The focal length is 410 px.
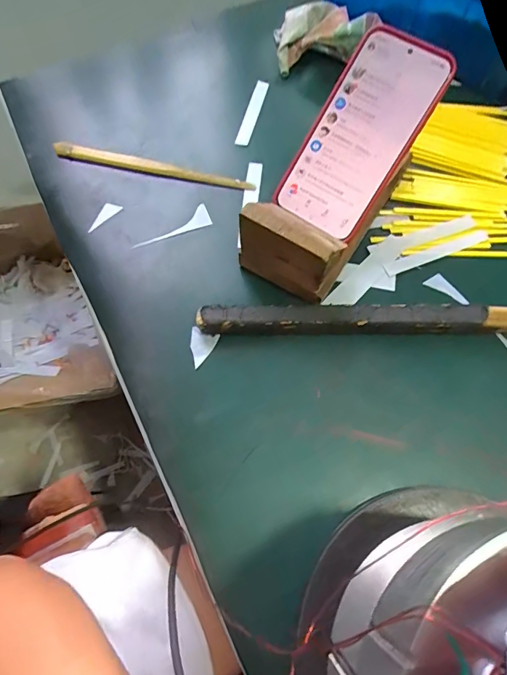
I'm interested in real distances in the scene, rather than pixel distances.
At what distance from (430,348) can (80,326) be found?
0.747 meters

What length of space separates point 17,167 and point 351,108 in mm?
627

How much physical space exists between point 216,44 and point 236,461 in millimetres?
770

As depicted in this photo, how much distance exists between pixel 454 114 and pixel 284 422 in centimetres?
41.0

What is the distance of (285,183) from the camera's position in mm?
364

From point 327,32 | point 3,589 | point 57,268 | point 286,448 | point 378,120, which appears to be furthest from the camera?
point 57,268

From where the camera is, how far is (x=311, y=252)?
301 millimetres

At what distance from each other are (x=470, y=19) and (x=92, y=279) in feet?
1.631

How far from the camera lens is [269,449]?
12.09 inches

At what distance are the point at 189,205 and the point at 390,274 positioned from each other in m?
0.201

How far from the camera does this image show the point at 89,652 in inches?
8.17

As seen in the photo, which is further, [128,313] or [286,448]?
[128,313]

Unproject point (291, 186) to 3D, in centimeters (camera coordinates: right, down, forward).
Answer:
(3.4, -13.6, 36.5)

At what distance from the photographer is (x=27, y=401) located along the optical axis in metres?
0.660

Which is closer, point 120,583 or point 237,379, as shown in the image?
point 237,379

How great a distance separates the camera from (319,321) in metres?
0.328

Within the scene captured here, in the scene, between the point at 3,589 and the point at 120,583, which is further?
the point at 120,583

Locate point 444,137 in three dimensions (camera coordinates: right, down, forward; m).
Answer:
(0.206, -0.216, 0.440)

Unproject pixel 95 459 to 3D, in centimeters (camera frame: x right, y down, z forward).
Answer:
(-38.6, 29.9, 99.6)

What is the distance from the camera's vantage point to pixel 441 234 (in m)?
0.390

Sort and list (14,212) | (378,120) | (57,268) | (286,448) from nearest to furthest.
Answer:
1. (286,448)
2. (378,120)
3. (14,212)
4. (57,268)

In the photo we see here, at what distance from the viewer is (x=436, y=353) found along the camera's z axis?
335 mm

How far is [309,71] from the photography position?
0.519 meters
